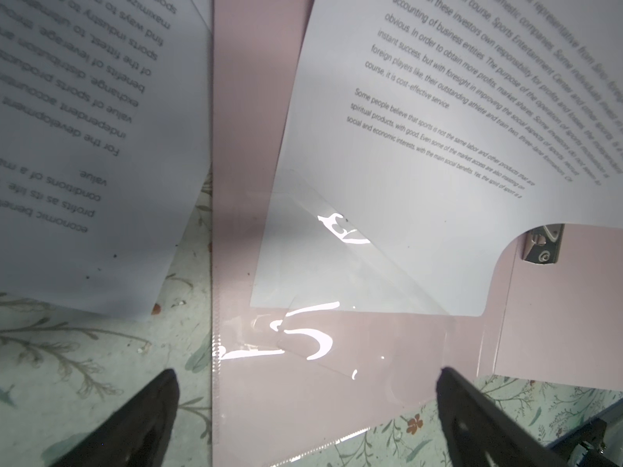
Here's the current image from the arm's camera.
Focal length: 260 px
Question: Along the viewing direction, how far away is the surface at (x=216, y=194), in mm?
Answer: 122 millimeters

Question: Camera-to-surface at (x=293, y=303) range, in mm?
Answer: 150 millimeters

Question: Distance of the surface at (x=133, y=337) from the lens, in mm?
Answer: 117 millimeters

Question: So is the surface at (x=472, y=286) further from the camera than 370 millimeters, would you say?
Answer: no

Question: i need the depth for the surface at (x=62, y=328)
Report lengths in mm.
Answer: 105 millimeters

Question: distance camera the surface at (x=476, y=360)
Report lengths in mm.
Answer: 241 millimeters

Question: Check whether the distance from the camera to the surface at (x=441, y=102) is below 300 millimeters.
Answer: yes

